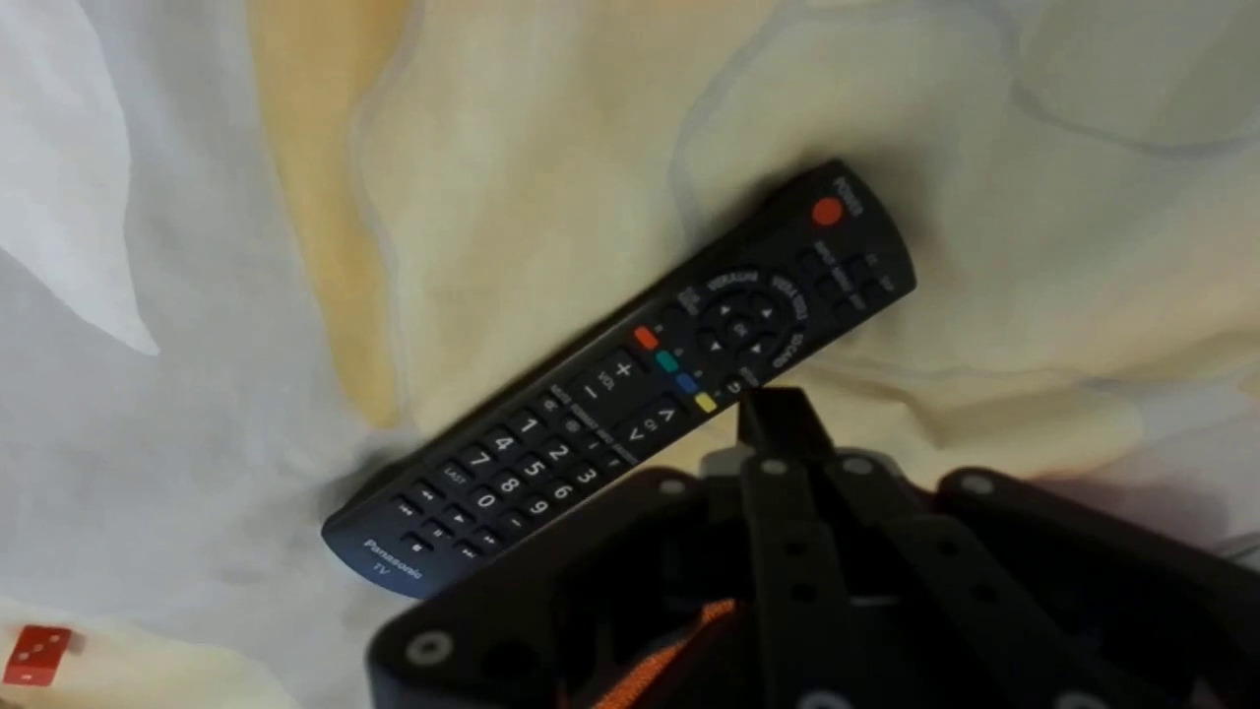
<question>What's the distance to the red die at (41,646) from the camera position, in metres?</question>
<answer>It's roughly 0.267 metres from the lens.</answer>
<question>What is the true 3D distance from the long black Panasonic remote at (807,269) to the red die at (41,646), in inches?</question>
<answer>Roughly 12.0 inches in a straight line.</answer>
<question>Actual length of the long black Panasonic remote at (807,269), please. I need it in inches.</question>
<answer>It's about 8.2 inches long.</answer>
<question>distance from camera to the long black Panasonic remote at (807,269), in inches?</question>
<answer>The long black Panasonic remote at (807,269) sits about 8.1 inches away.</answer>
